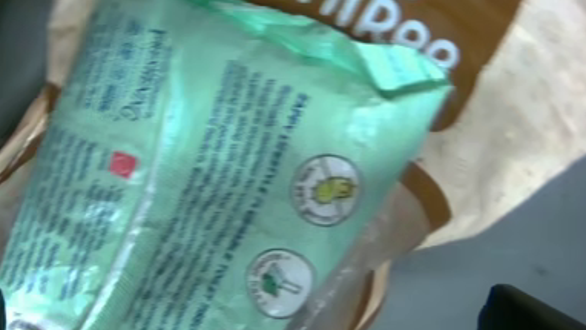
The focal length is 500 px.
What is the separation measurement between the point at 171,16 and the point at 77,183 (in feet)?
0.14

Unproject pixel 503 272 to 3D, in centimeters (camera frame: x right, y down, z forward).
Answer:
(6.2, 3.2, 16.0)

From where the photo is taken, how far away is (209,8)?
0.314ft

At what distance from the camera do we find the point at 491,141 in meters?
0.12

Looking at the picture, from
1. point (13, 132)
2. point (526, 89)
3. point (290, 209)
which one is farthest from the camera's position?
point (13, 132)

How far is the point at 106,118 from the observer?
10.1 cm

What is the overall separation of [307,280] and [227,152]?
0.090ft

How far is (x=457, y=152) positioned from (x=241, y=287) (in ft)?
0.18

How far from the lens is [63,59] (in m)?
0.12

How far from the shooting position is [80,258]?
0.351ft

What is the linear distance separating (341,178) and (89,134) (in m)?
0.05

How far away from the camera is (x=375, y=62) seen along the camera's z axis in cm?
9.3

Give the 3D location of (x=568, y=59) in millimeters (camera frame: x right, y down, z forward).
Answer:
(63, -25, 121)

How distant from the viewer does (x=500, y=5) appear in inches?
4.37

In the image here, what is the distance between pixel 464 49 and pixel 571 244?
0.265ft

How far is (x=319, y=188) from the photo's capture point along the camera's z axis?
91 millimetres

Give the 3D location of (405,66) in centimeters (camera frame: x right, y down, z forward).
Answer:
(2.1, -1.8, 9.5)

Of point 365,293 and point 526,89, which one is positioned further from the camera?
point 365,293

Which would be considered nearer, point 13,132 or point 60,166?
point 60,166

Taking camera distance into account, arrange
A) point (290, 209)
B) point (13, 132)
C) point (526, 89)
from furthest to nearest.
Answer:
point (13, 132)
point (526, 89)
point (290, 209)

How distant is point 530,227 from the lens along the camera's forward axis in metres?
0.15

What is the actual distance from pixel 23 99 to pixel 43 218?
49mm

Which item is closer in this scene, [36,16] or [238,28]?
[238,28]
